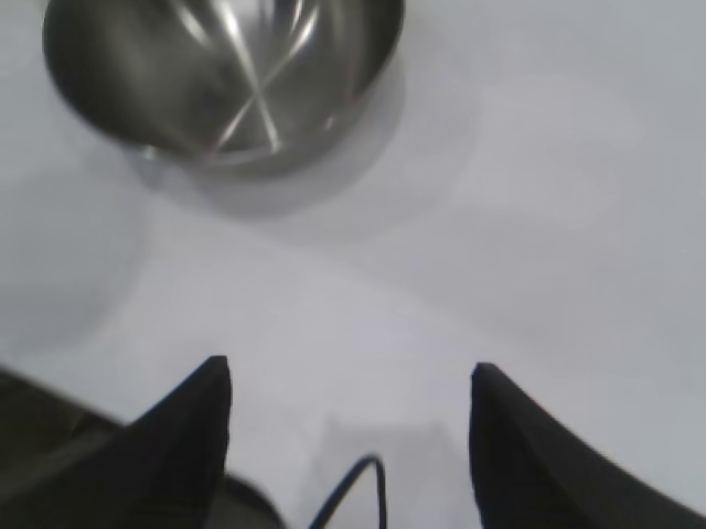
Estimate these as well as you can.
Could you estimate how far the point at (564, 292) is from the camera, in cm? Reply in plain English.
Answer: Measured from the camera, the point at (564, 292) is 34.3 cm away.
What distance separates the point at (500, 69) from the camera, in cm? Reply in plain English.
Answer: The camera is separated from the point at (500, 69) by 40.4 cm.
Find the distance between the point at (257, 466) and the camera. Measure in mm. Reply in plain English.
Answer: The point at (257, 466) appears at a camera distance of 321 mm.
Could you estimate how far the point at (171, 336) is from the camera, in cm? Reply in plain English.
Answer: In camera coordinates, the point at (171, 336) has a depth of 35.3 cm.
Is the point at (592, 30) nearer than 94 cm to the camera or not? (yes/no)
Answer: yes
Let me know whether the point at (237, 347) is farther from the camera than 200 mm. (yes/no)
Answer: yes
